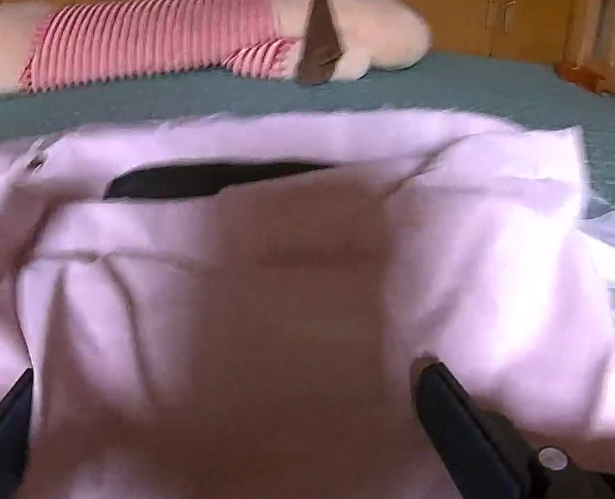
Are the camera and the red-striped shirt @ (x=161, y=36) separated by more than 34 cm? yes
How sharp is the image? Soft and somewhat blurry.
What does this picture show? A pale pink-purple cloth item with a dark opening is held up close to the camera above a green surface, with a plush-looking object in red and white stripes lying behind it.
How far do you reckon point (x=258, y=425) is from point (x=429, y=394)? Around 5 cm, point to point.
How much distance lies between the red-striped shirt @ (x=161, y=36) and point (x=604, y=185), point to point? Around 80 cm.
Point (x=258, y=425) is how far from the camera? About 11 cm from the camera.
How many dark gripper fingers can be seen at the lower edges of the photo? There are two dark gripper fingers.
